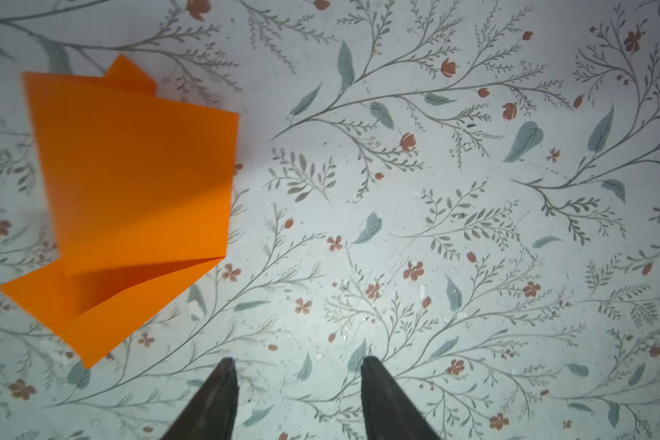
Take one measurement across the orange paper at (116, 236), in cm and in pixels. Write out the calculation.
Real span ≈ 19.5 cm
Edges: (103, 356), (136, 67)
Span in pixels = √((136 - 103)² + (356 - 67)²) = 291 px
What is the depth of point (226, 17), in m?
0.167
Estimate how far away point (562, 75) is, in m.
0.185
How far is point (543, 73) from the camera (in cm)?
18.4
